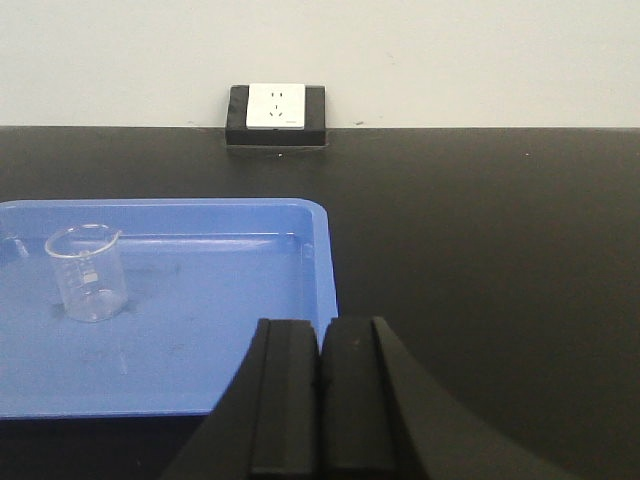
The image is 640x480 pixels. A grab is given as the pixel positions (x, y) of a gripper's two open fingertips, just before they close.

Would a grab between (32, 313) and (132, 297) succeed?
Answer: No

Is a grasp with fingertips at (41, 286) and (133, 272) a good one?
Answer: Yes

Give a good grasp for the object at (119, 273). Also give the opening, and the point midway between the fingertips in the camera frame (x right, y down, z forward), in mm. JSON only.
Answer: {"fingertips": [[38, 286], [141, 261]], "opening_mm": 71, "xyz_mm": [-172, 37, 374]}

